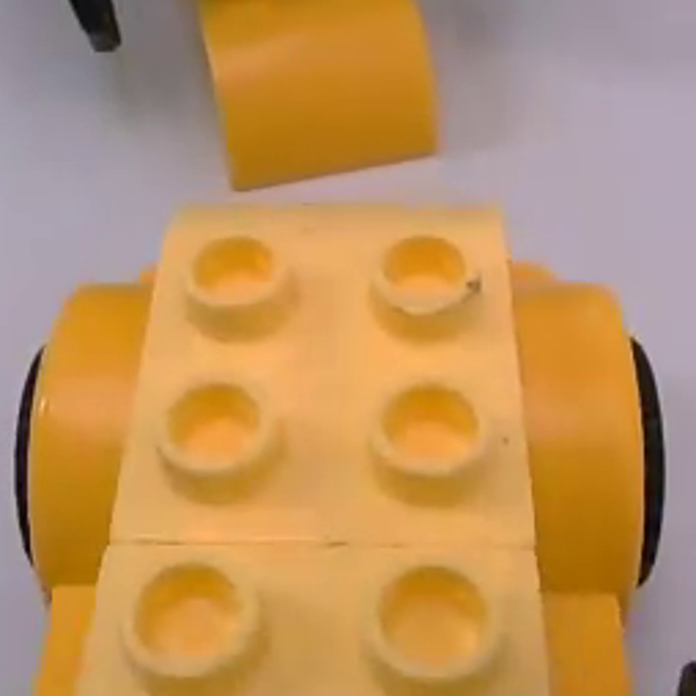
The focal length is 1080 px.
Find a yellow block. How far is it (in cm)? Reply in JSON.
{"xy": [311, 26], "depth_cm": 15.5}
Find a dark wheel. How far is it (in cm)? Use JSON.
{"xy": [639, 360], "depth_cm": 10.3}
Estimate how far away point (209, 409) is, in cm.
8.7
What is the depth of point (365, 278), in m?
0.094
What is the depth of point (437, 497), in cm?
8.0
